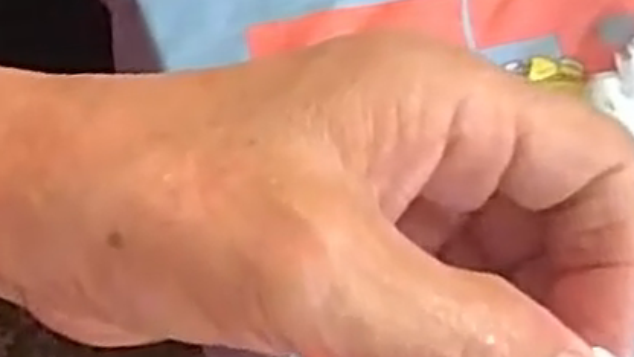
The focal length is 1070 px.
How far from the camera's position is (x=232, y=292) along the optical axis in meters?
0.17

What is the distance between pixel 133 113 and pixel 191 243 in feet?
0.09

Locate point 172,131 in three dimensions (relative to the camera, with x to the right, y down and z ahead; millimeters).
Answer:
(-25, -8, 183)

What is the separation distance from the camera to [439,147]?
0.19m

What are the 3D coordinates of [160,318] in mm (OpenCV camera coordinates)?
(-26, 23, 179)

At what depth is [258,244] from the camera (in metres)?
0.17

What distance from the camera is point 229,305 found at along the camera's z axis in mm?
174

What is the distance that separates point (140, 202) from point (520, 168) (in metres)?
0.07

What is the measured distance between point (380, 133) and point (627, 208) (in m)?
0.05

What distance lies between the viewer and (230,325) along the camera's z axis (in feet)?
0.57

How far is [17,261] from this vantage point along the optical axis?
0.618 feet

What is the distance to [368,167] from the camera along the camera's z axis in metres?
0.19

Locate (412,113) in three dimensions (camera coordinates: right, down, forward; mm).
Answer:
(16, -11, 190)

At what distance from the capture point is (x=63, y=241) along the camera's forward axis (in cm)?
18.1

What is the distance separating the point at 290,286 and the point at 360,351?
16 millimetres

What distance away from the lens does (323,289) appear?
16.9 centimetres
